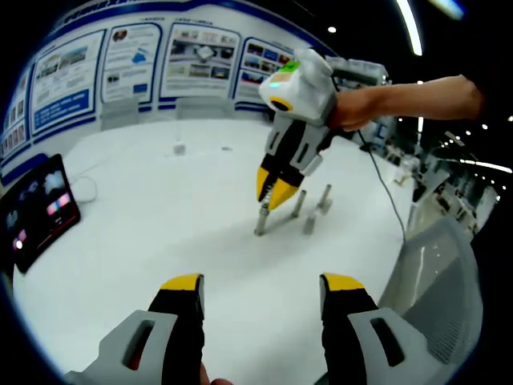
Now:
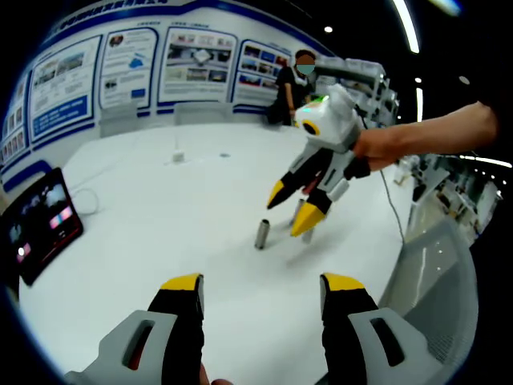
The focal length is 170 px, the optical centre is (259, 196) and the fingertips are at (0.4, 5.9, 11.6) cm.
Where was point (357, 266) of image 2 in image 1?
[356, 264]
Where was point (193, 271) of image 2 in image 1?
[193, 270]
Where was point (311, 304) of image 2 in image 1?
[309, 300]
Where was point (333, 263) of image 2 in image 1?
[331, 259]
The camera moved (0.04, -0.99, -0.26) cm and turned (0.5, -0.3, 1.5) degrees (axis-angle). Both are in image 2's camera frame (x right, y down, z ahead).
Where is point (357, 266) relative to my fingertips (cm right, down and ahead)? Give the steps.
In image 1: (356, 264)
Lens distortion: too large to triangulate
Depth by eye ~ 25.8 cm
Right of the camera ~ 18.1 cm
Down from the camera ~ 13.0 cm
From the fingertips = (right, down, depth) - fingertips = (18.1, 13.0, 25.8) - (0.4, 5.9, 11.6) = (17.7, 7.1, 14.2) cm
Would closing now pinch that exact spot? no
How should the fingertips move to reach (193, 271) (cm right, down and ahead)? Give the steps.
In image 1: (193, 270)
Lens distortion: too large to triangulate
Depth by eye ~ 21.1 cm
Right of the camera ~ -9.2 cm
Down from the camera ~ 10.6 cm
From the fingertips = (right, down, depth) - fingertips = (-9.2, 10.6, 21.1) - (0.4, 5.9, 11.6) = (-9.6, 4.7, 9.5) cm
Would closing now pinch that exact spot? no
